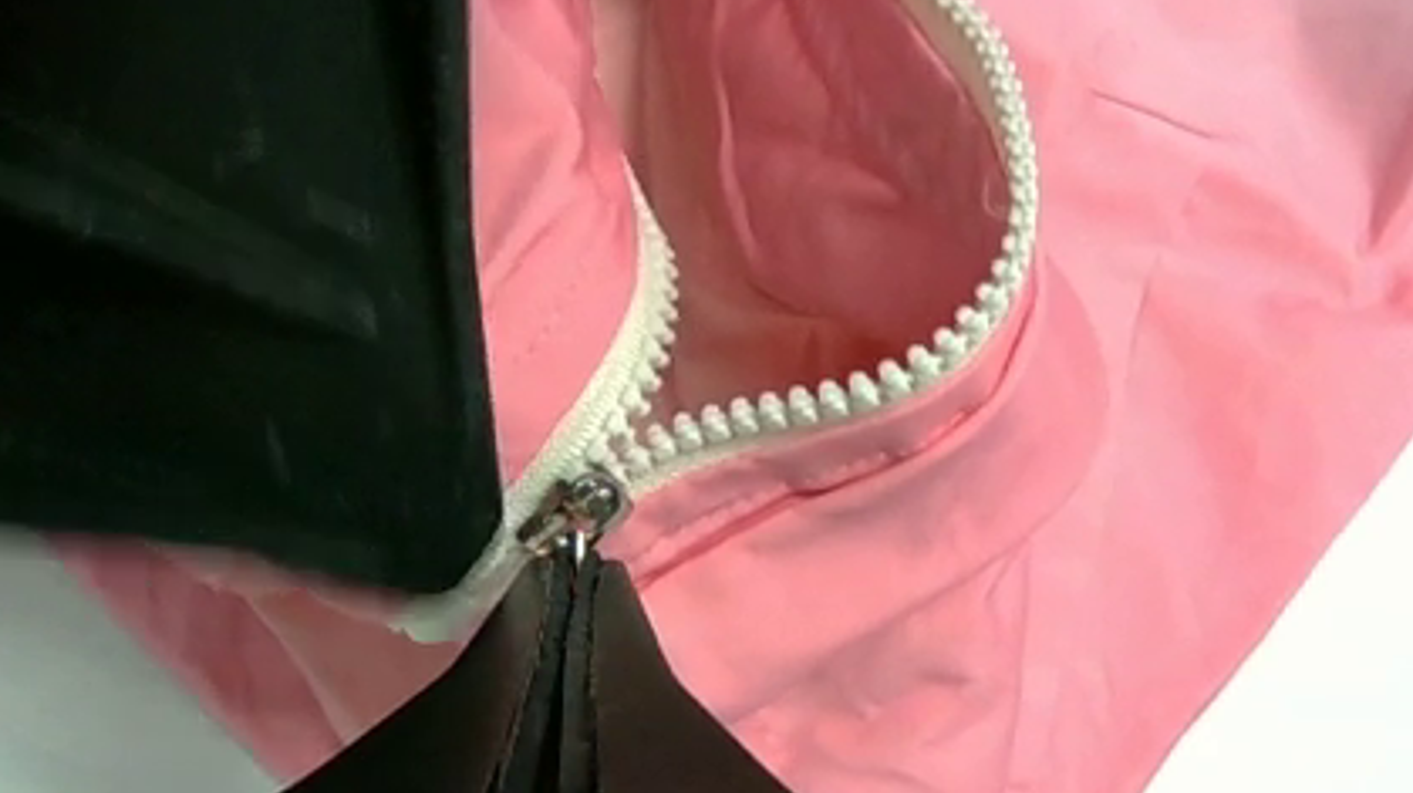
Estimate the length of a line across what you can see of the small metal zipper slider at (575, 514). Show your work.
Physical size ≈ 1.2 cm
Opposite edges: (539, 554), (610, 477)
Apparent size = √((610 - 539)² + (554 - 477)²) = 105 px
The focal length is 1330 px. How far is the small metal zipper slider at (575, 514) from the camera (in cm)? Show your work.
Distance = focal length × physical size / apparent size = 1330 × 1.2 / 105 = 15.2 cm
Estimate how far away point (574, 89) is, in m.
0.166
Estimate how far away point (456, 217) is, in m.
0.112
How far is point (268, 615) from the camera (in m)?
0.251
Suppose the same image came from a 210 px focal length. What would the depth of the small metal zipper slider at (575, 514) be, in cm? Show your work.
Distance = focal length × physical size / apparent size = 210 × 1.2 / 105 = 2.4 cm
